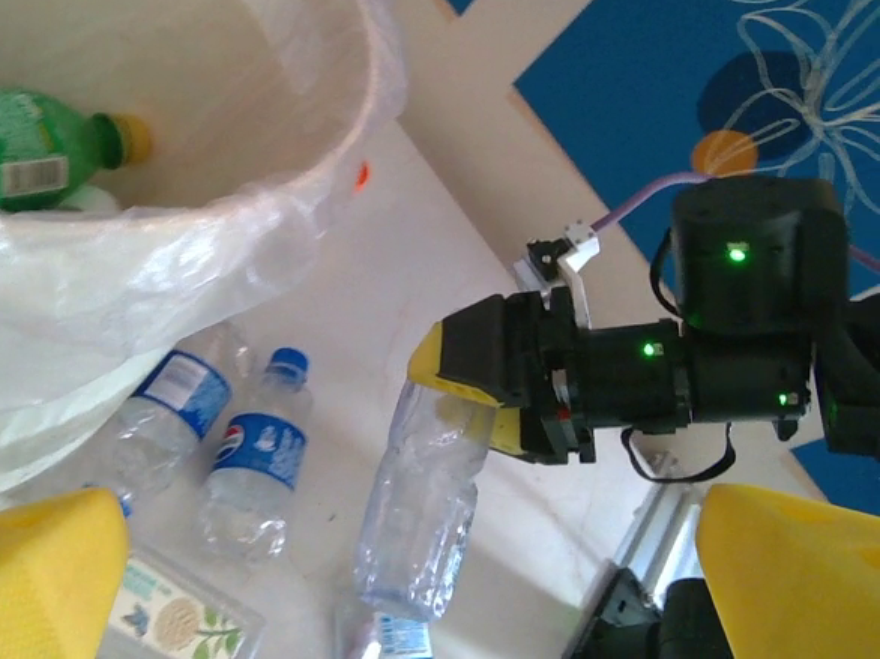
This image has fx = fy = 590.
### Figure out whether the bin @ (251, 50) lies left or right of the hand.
left

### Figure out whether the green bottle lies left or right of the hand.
left

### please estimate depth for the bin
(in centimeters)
~28.6 centimetres

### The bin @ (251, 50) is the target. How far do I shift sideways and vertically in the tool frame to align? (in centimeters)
left 7.6 centimetres / up 5.7 centimetres

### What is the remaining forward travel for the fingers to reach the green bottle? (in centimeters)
~20.2 centimetres

